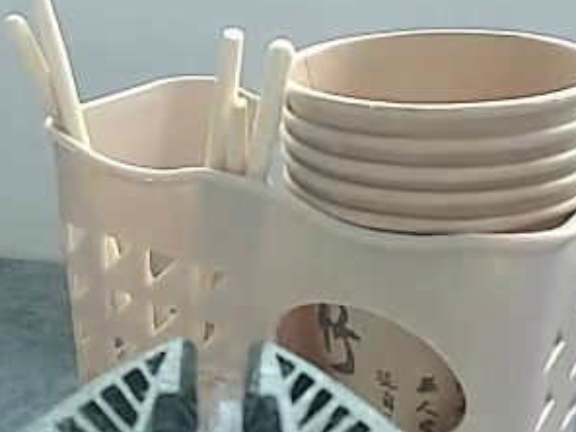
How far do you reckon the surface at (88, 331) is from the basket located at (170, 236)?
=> Roughly 54 mm in a straight line.
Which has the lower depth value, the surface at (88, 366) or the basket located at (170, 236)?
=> The basket located at (170, 236) is nearer the lens.
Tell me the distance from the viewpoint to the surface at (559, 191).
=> The depth is 182 mm.
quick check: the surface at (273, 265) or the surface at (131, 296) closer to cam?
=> It's the surface at (273, 265).
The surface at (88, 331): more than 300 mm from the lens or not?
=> No
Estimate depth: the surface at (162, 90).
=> 284 mm, roughly.
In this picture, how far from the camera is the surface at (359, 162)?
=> Roughly 183 mm.
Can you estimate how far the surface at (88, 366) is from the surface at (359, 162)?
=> About 125 mm apart.
